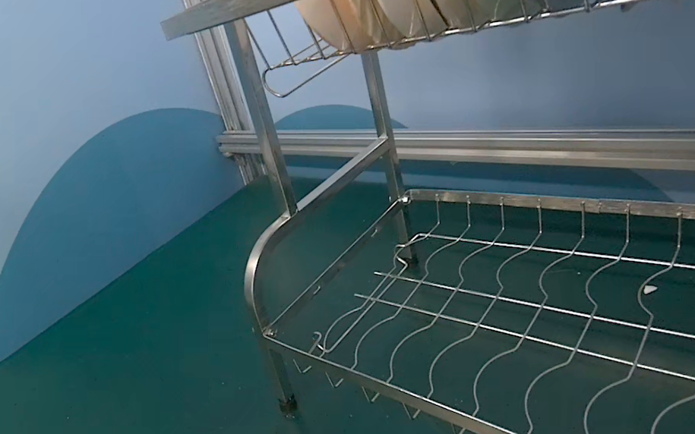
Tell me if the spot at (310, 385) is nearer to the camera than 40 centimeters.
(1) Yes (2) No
2

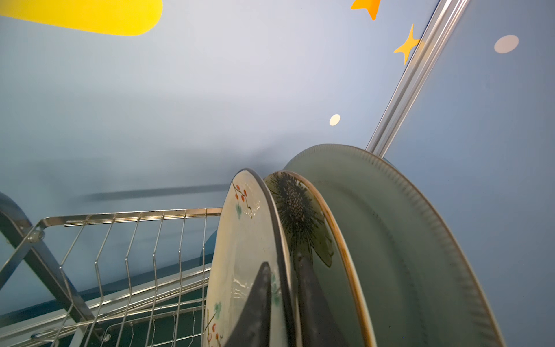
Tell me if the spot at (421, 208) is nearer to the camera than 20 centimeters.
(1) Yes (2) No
1

